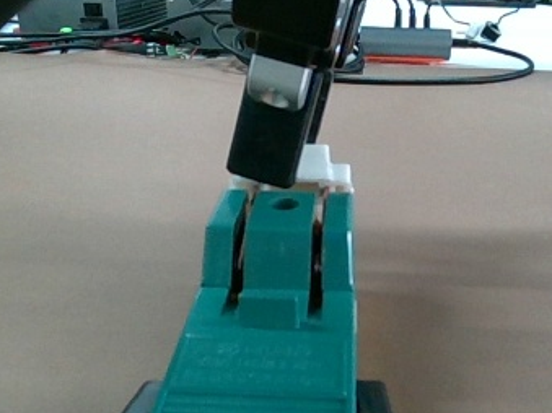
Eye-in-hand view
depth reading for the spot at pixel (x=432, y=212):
11.6 inches
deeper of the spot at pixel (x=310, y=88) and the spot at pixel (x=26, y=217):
The spot at pixel (x=26, y=217)
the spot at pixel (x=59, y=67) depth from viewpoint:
23.5 inches
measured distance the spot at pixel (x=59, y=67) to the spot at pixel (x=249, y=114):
18.6 inches
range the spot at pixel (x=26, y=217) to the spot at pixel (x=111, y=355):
4.9 inches
